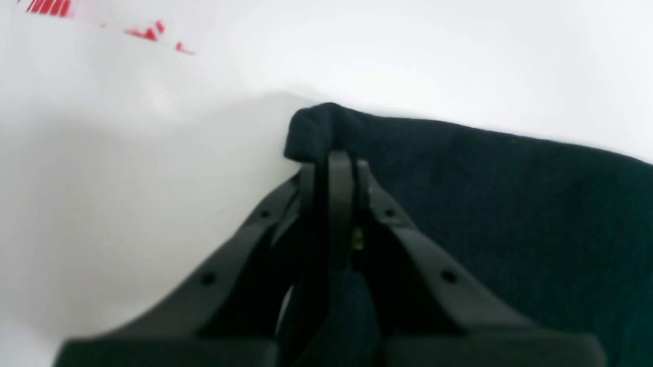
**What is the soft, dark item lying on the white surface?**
A piece of dark fabric

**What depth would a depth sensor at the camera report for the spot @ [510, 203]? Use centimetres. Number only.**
13.5

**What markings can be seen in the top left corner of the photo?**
Red printed marks

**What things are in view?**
Dark cloth, black gripper, white surface with red marks

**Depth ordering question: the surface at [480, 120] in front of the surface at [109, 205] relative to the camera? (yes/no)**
No.

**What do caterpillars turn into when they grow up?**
Butterflies or moths

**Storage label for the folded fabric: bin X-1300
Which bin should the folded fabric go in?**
X-1300

